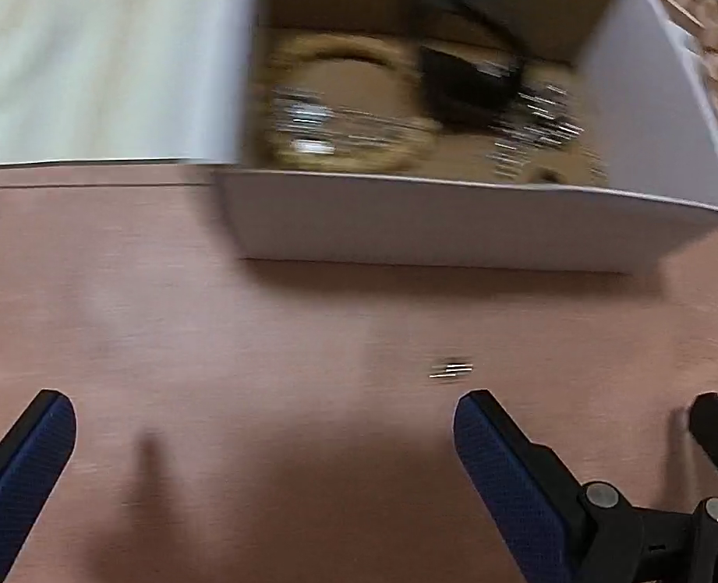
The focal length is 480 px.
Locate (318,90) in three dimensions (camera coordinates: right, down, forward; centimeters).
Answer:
(-1.5, -8.4, 18.8)

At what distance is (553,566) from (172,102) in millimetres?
203

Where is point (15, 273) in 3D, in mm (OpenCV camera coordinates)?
(-131, -5, 150)

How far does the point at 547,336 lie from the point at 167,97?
0.185 meters

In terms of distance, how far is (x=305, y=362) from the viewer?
0.163 metres

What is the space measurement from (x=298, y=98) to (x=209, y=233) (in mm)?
69

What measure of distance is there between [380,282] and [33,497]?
0.131m

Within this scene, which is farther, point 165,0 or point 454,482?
point 165,0

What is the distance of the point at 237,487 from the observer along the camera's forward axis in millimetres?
149

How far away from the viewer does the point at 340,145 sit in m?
0.183

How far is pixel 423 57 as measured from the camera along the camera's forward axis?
0.168m

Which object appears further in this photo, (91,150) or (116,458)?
(91,150)

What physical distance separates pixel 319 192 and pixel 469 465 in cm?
7.6

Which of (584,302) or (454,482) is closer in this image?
(454,482)

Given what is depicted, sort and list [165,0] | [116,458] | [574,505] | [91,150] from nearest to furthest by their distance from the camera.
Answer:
[574,505] → [116,458] → [91,150] → [165,0]

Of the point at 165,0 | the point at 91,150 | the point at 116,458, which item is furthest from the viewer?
the point at 165,0

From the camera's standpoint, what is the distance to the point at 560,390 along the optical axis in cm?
17.6

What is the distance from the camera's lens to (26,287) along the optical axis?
15.0 cm

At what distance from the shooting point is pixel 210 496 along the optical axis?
5.76 inches

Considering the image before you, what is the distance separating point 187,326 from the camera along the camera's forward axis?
0.521 feet

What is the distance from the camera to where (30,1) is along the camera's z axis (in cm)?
18.1

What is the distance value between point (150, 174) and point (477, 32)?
164mm

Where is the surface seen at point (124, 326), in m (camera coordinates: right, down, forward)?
(-0.082, 0.014, 0.155)
